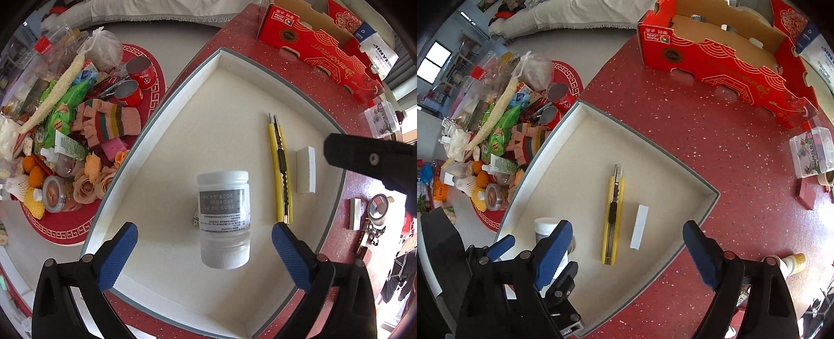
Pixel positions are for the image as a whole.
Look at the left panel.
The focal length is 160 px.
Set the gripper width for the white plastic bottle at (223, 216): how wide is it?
3.6 cm.

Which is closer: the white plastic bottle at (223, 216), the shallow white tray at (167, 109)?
The white plastic bottle.

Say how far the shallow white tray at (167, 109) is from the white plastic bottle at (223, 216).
10.7 cm.

